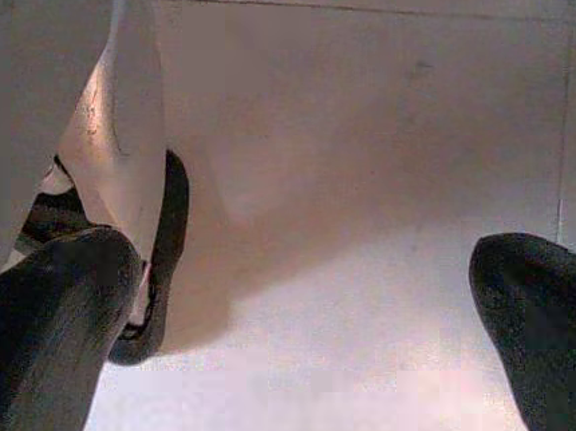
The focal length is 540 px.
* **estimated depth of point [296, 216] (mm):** 504
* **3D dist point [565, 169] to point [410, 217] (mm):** 165
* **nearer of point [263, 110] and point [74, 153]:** point [74, 153]
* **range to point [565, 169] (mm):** 535
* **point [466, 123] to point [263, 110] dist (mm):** 197
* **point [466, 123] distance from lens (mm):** 525
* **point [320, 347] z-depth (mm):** 508
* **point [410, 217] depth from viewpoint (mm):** 512
